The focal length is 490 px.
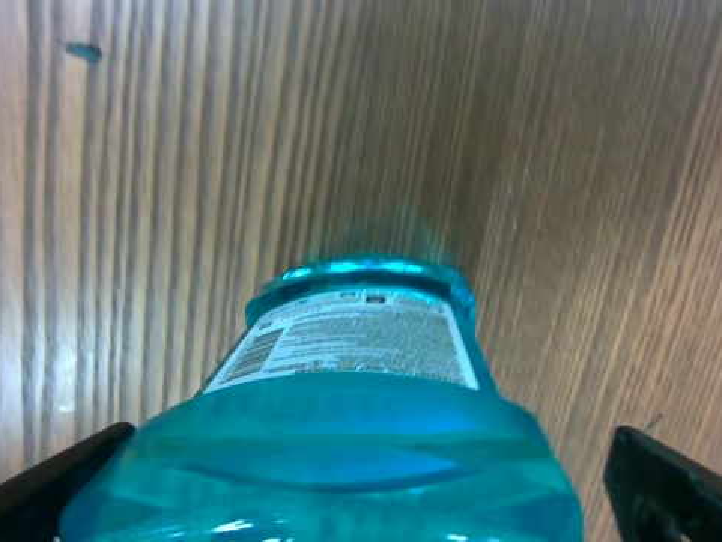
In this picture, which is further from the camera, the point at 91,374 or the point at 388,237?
the point at 91,374

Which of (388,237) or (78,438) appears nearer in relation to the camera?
(388,237)

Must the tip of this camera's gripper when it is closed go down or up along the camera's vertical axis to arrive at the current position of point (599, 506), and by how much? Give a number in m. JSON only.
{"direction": "down", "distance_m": 0.067}

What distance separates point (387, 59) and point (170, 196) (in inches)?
3.78

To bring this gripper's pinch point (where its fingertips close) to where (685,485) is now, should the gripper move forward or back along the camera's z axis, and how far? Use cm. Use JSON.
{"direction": "back", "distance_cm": 2.5}

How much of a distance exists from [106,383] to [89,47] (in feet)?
0.437

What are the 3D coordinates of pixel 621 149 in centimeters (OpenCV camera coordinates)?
(9.4, -4.4, 17.3)

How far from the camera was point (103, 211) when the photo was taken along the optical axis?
0.193 m

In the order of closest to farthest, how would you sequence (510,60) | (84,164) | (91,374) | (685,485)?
(685,485), (510,60), (84,164), (91,374)

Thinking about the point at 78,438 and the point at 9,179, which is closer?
the point at 9,179

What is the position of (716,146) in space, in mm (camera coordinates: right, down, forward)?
(128, -45, 170)

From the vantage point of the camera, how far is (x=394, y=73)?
0.173 m

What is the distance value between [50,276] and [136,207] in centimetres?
4.8

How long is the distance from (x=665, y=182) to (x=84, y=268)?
22.6 cm

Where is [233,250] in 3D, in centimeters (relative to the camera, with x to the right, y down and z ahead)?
(-4.9, -0.8, 19.2)

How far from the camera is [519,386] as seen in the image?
196 mm

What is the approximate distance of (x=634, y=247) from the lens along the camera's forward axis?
180mm

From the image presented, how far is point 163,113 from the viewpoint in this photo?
182mm

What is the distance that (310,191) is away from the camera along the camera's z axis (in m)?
0.184

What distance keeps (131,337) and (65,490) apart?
0.139 metres

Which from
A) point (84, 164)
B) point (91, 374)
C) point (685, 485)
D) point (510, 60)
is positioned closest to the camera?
point (685, 485)

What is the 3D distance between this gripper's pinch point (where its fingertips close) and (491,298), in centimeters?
10.8

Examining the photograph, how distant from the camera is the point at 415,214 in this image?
18.3cm

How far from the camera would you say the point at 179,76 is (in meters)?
0.179

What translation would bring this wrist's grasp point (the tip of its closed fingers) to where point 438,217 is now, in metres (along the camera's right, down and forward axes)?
(0.027, -0.055, 0.088)

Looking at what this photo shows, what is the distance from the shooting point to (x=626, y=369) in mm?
191

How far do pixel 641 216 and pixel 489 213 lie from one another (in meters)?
0.056
